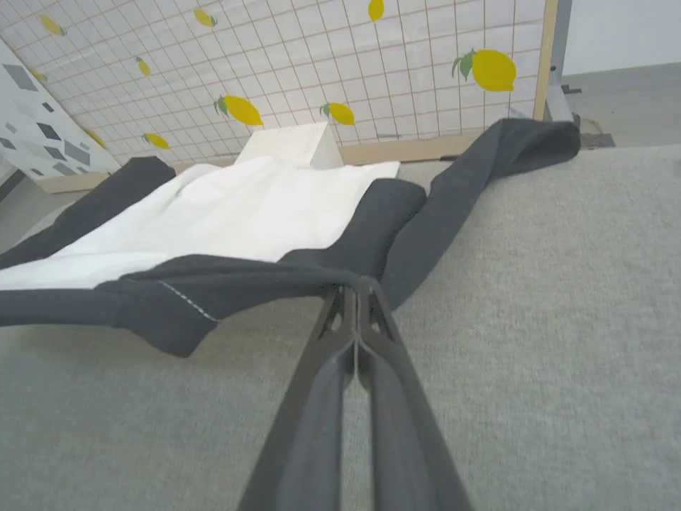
How far off is the surface at column 443, row 52 from whoever took this picture?

Measured from the camera, the surface at column 443, row 52 is 0.653 meters away.

What's the distance to the surface at column 242, row 30 from the camera position?

From where the picture was taken, the surface at column 242, row 30 is about 0.713 meters away.

When you look at this photo, can you tell me which of the two, the surface at column 655, row 485 or the surface at column 329, row 37, is positioned farther away from the camera that took it?

Ranking the surface at column 655, row 485 and the surface at column 329, row 37 by depth, the farther comes out as the surface at column 329, row 37.

If you measured from the camera, would the surface at column 667, row 256 or the surface at column 62, row 358 be closer?

The surface at column 667, row 256 and the surface at column 62, row 358 differ in depth, and the closer of them is the surface at column 667, row 256.

The surface at column 329, row 37 is how far from the surface at column 62, row 358?

The distance separating the surface at column 62, row 358 and the surface at column 329, row 37 is roughly 0.683 meters.

